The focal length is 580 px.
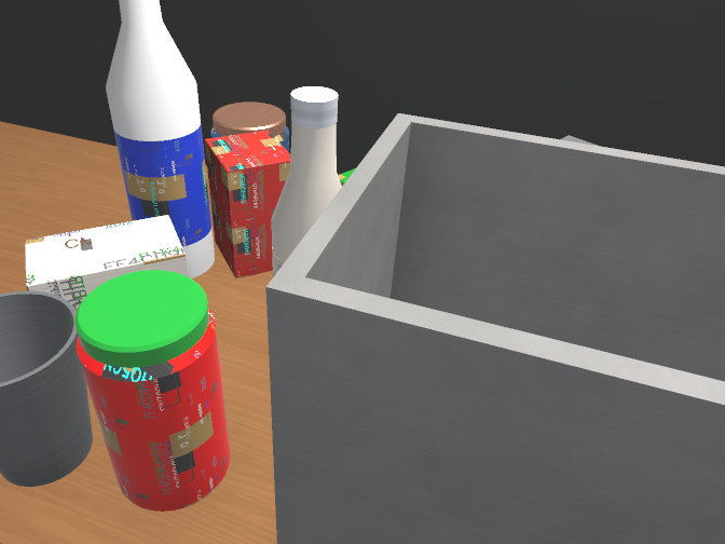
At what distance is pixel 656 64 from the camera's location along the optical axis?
0.72m

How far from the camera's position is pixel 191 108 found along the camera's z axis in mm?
493

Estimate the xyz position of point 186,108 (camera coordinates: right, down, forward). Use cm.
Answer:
(-15.1, -14.0, 48.7)

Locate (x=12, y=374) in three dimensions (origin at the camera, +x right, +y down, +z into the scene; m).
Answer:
(-0.248, 0.072, 0.397)

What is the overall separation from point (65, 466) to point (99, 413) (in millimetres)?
92

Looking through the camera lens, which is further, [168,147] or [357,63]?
[357,63]

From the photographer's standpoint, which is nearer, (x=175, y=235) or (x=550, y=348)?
(x=550, y=348)

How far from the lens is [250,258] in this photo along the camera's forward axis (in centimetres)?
57.5

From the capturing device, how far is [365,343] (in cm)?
22.1

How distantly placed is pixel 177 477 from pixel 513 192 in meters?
0.28

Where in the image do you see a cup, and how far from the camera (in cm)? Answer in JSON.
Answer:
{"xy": [22, 410], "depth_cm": 33.0}

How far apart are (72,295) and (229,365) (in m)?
0.14

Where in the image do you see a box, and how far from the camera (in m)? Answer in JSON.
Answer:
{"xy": [245, 196], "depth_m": 0.533}

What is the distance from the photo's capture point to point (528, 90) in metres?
0.79

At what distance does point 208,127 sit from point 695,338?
2.693 feet

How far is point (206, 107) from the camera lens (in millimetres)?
963

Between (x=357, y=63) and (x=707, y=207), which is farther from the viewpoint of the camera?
(x=357, y=63)

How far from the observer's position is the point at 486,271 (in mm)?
409

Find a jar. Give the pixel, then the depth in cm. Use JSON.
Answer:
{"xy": [155, 386], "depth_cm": 30.4}

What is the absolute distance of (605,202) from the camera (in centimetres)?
35.7
